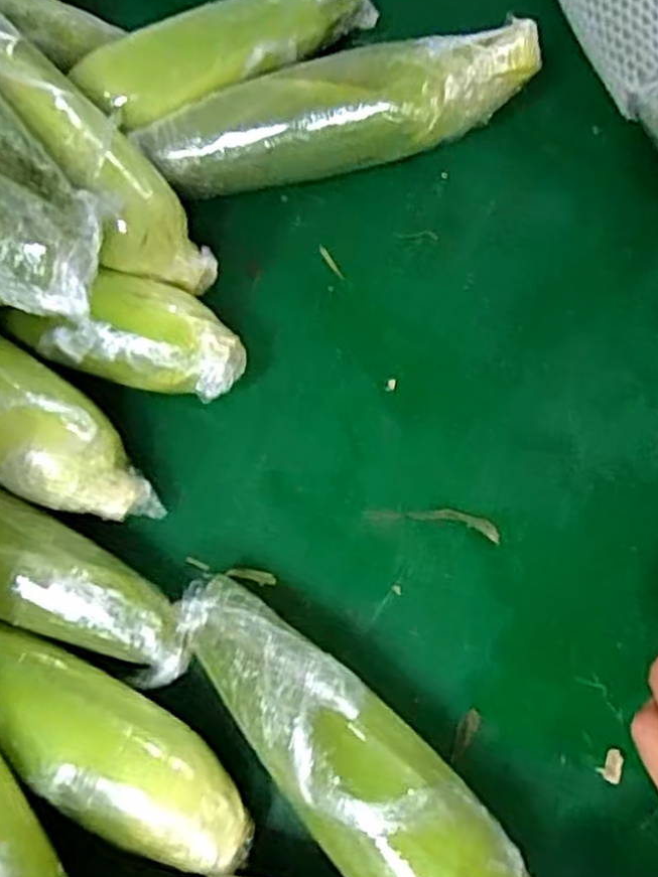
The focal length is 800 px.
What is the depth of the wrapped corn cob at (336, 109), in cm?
51.2
